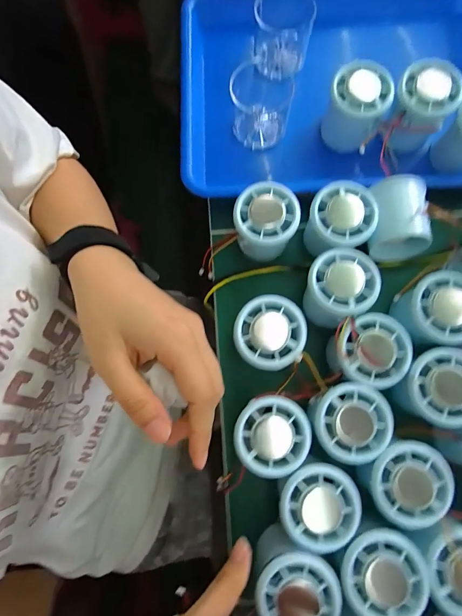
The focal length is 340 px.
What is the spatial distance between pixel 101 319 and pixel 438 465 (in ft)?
0.85

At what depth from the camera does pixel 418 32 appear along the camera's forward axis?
39.4 cm

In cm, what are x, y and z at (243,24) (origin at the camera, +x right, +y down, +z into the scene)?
(1.4, -32.4, 38.5)

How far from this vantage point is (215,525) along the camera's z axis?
1.437ft

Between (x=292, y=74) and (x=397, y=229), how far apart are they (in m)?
0.21

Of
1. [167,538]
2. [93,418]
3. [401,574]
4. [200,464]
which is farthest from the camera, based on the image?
[167,538]

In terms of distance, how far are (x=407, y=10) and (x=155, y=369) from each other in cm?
47.8

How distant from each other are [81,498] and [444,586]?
0.32 meters

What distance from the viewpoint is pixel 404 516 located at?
245mm

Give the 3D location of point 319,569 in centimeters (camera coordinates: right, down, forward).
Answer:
(6.2, 18.2, 23.5)

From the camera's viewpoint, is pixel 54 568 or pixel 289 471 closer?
pixel 289 471

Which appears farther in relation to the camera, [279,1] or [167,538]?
[167,538]

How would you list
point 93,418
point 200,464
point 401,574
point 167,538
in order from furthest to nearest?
1. point 167,538
2. point 93,418
3. point 401,574
4. point 200,464

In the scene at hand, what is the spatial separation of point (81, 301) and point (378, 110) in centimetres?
29.6

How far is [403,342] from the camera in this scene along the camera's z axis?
0.877 feet

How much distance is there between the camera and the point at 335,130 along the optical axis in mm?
335

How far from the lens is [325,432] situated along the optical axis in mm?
259

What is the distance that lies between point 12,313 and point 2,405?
6.5 centimetres

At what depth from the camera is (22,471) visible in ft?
0.85

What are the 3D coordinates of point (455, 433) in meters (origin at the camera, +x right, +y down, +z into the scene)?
(0.179, 0.100, 0.268)

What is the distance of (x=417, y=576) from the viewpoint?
23.3cm

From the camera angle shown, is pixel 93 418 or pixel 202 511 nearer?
pixel 93 418

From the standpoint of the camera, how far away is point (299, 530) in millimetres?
245
